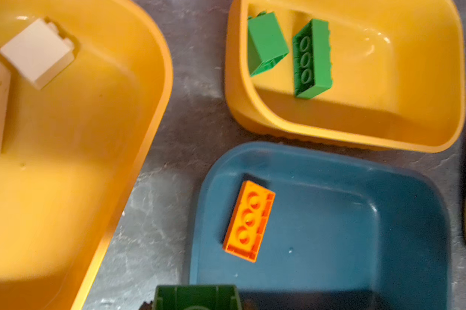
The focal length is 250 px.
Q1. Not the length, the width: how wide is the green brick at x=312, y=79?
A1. 3.6 cm

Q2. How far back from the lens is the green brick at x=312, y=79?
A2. 24.7 cm

